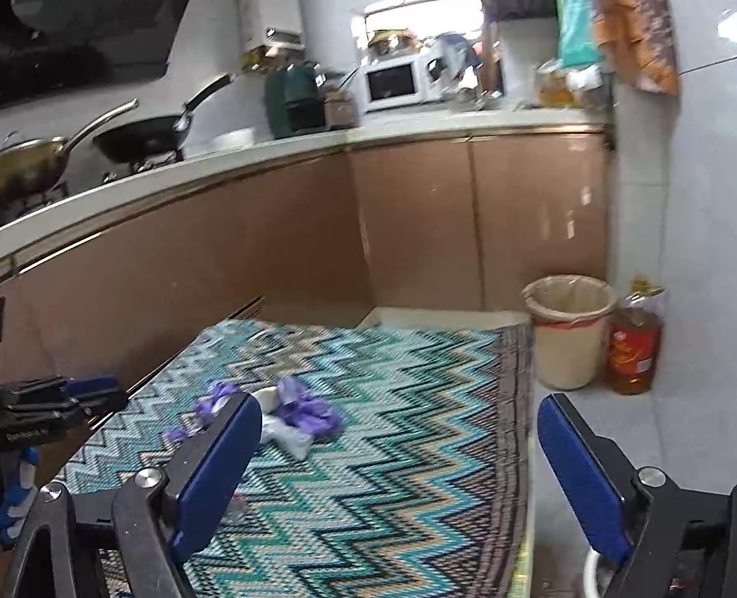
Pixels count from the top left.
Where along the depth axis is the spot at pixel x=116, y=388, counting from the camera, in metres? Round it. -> Around 0.26 metres.
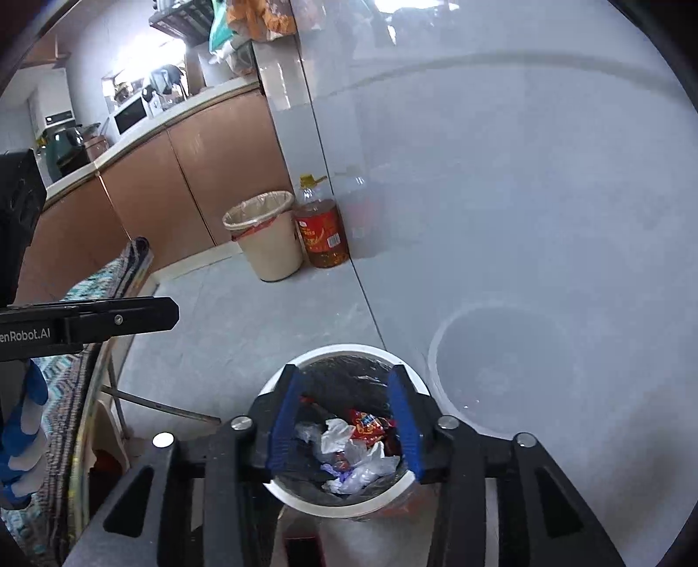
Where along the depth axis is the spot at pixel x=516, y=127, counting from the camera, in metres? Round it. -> Around 0.07 metres.
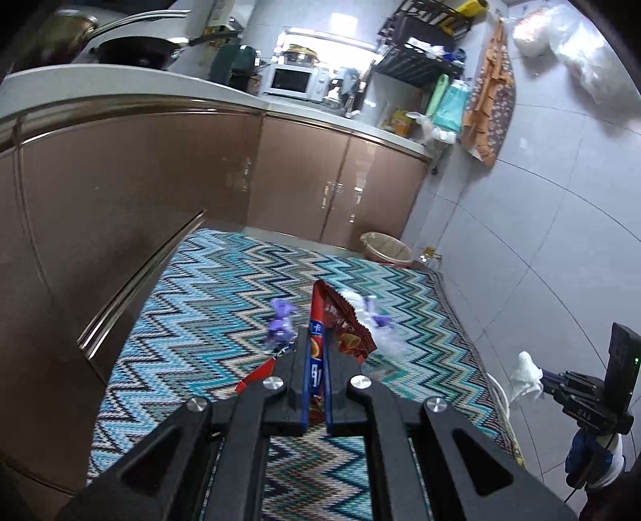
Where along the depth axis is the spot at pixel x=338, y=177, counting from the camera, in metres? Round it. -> Around 1.24 metres.
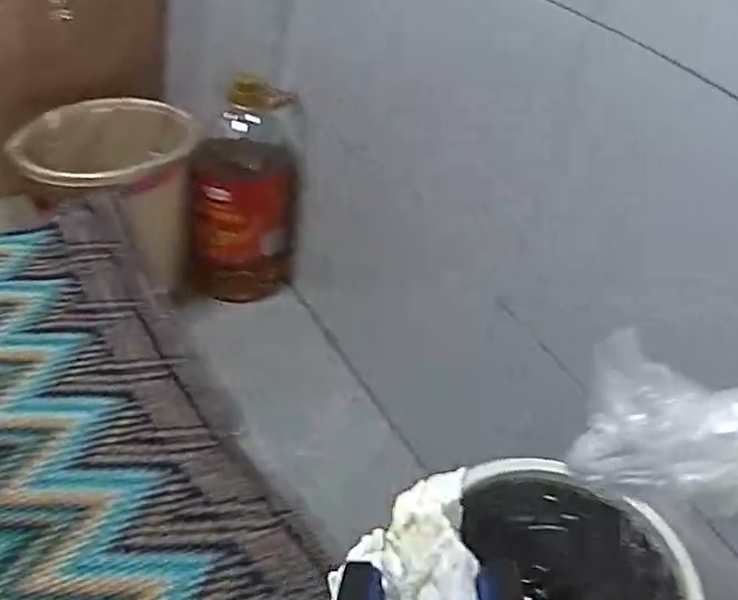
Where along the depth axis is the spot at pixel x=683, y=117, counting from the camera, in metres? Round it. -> Around 0.47 metres.
